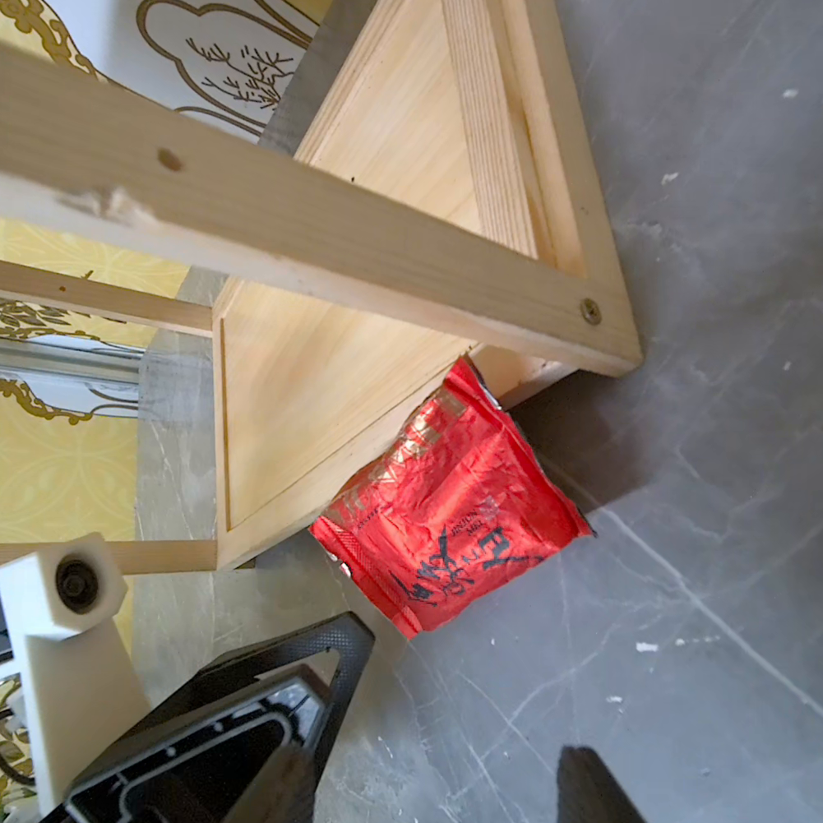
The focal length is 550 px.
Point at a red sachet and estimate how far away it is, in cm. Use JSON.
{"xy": [453, 513], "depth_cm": 16.3}
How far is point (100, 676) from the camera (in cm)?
21.7
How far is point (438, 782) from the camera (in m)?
0.209
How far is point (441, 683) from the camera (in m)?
0.213
